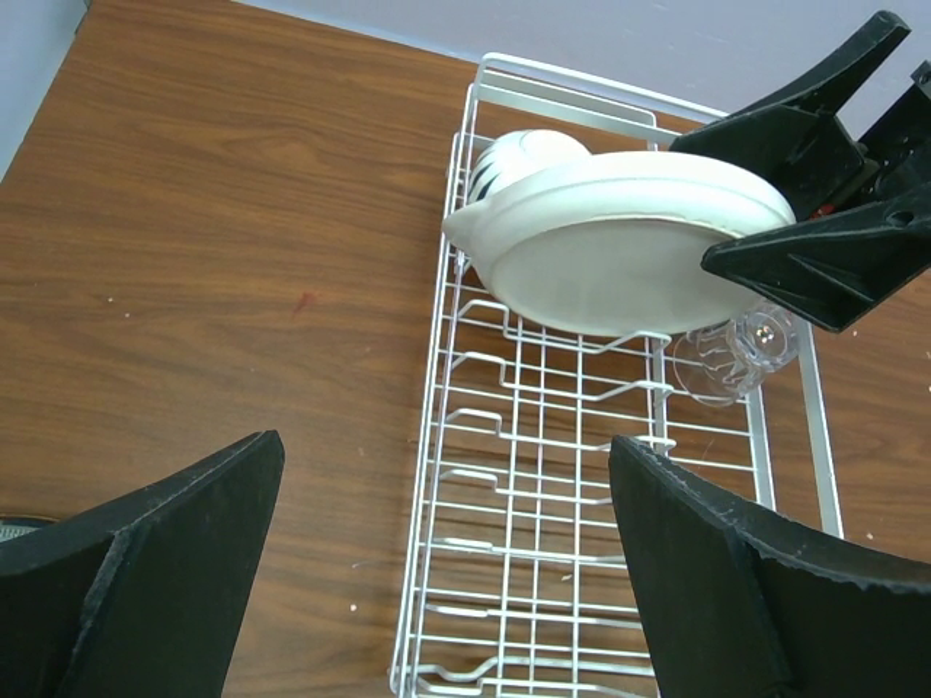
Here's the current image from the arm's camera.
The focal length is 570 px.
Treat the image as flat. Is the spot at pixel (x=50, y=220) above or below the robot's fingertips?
Above
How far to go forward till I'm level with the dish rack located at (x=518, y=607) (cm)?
Approximately 4.9 centimetres
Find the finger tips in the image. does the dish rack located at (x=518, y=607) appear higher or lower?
Lower
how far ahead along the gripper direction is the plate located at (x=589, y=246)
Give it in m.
Approximately 0.161 metres
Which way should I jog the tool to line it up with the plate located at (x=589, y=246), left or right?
Right
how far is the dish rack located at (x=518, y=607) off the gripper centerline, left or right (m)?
Right 0.039 metres
